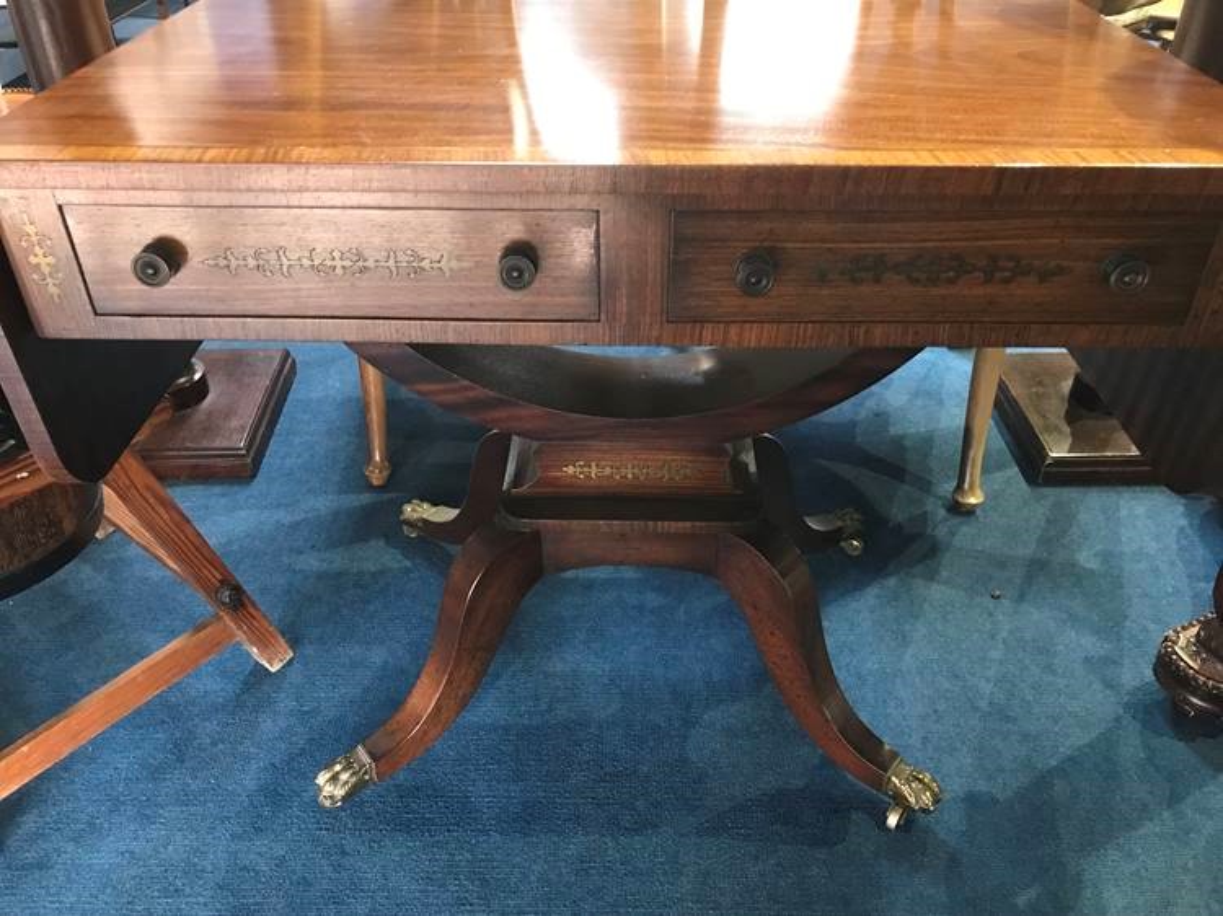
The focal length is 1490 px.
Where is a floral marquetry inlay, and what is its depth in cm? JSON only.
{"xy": [331, 263], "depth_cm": 103.9}
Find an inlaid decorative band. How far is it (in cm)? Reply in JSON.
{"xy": [941, 269], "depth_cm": 103.0}
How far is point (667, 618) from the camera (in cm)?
162.0
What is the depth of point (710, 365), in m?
1.378
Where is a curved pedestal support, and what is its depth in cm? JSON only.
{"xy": [630, 541], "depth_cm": 144.5}
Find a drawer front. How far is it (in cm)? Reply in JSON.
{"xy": [338, 259], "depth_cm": 103.7}
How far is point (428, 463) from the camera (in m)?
1.881
